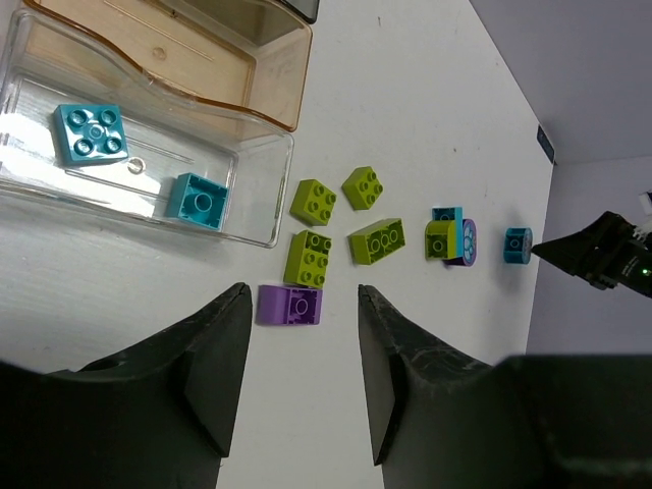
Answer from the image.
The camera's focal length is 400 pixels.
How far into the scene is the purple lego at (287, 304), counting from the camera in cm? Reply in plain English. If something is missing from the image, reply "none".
Around 33.4 centimeters.

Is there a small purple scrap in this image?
Nope.

